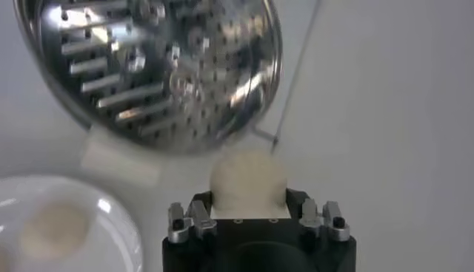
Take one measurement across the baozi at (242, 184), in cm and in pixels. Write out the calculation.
True span ≈ 7.3 cm
Opposite edges: (209, 184), (286, 184)
Span in pixels = 286 − 209 = 77 px
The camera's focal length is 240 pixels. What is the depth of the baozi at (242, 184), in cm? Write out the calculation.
Depth = focal length × true span ÷ span in pixels = 240 × 7.3 ÷ 77 = 22.8 cm
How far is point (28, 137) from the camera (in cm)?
36.5
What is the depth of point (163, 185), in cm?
46.4
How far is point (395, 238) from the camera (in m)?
0.60
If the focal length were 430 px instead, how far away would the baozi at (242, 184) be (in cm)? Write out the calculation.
Depth = focal length × true span ÷ span in pixels = 430 × 7.3 ÷ 77 = 40.8 cm
